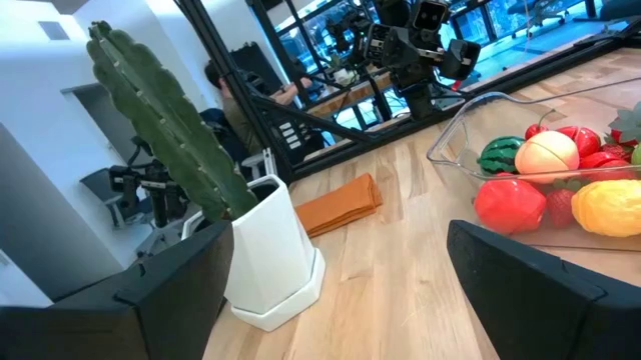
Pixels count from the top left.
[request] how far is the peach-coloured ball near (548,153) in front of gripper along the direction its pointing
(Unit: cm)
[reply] Approximately 19.7cm.
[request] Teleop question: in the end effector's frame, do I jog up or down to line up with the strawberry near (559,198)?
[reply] Down.
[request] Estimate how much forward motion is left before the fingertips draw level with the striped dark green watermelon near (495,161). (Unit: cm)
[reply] Approximately 26.1cm.
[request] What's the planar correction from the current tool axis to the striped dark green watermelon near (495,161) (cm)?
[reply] Right 19.0cm and down 5.7cm.
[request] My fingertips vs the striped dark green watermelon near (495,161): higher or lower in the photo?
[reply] Lower.
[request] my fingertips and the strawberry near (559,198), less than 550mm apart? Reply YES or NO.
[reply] YES.
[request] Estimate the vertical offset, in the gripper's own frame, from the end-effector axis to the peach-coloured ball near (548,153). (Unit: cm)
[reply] Down 2.9cm.
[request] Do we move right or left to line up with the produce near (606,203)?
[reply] Right.
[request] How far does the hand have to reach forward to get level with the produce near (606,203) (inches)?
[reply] Approximately 5.3in.
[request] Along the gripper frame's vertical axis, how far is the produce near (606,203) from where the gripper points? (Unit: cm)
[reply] Down 5.2cm.
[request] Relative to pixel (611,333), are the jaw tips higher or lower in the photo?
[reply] Higher.
